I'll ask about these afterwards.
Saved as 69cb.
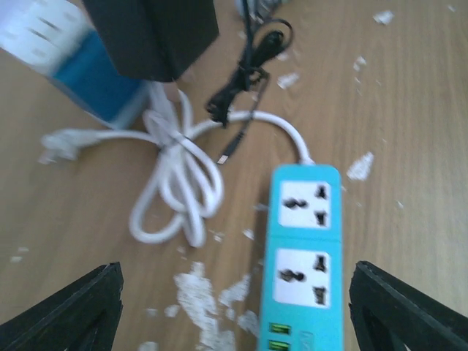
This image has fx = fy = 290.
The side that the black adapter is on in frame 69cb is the left.
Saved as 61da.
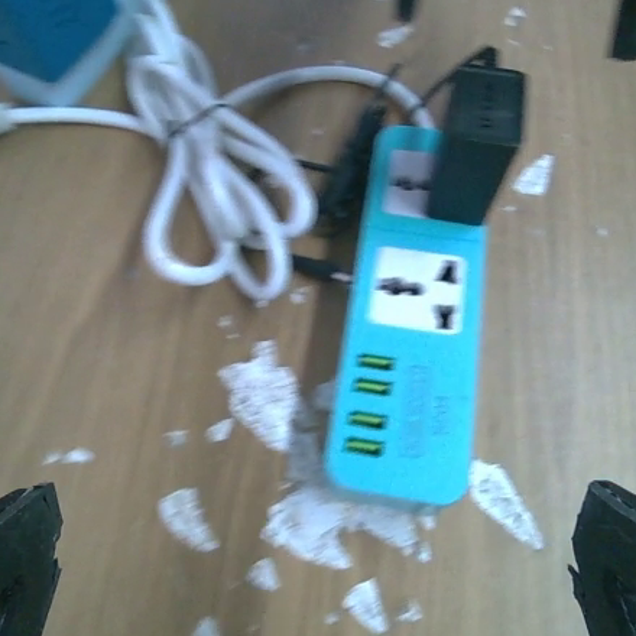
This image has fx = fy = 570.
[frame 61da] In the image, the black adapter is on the right.
